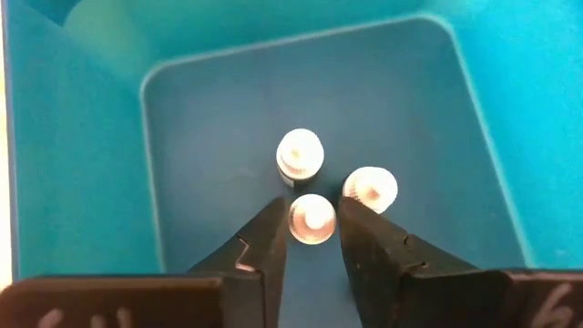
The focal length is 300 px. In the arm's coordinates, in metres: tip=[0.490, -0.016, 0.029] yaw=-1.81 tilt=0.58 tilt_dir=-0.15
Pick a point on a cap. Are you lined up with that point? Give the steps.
Cap: pixel (312, 220)
Going straight down, the gripper lands at: (318, 214)
Error right in the picture ≈ -0.001 m
Error up in the picture ≈ -0.002 m
Picture right, in the arm's axes = (cos(yaw), sin(yaw)) = (cos(-1.81), sin(-1.81)) = (-0.237, -0.972)
Picture up, in the arm's axes = (-sin(yaw), cos(yaw)) = (0.972, -0.237)
Move = error right · picture right + error up · picture up = -0.001 · (-0.237, -0.972) + (-0.002) · (0.972, -0.237) = (-0.002, 0.001) m
Goal = tip + move = (0.490, -0.016) + (-0.002, 0.001) = (0.488, -0.015) m
Distance to move = √((-0.002)² + 0.001²) = 0.002 m
Lined up (within 0.02 m)? 0.002 < 0.02, so yes
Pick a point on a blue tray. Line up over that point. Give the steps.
Blue tray: pixel (91, 137)
Going straight down, the gripper lands at: (318, 214)
Error right in the picture ≈ -0.085 m
Error up in the picture ≈ 0.029 m
Picture right, in the arm's axes = (cos(yaw), sin(yaw)) = (cos(-1.81), sin(-1.81)) = (-0.237, -0.972)
Picture up, in the arm's axes = (-sin(yaw), cos(yaw)) = (0.972, -0.237)
Move = error right · picture right + error up · picture up = -0.085 · (-0.237, -0.972) + 0.029 · (0.972, -0.237) = (0.048, 0.076) m
Goal = tip + move = (0.490, -0.016) + (0.048, 0.076) = (0.538, 0.060) m
Distance to move = √(0.048² + 0.076²) = 0.090 m
Lined up already (within 0.02 m)? 0.090 ≥ 0.02, so no
